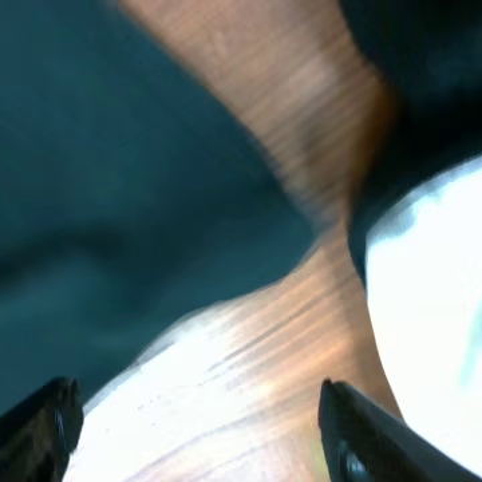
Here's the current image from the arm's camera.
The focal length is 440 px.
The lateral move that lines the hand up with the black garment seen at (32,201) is 2.6 inches to the left.
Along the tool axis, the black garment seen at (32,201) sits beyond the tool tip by 3.5 inches.
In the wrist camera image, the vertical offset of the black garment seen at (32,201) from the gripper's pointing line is 0.5 inches up.
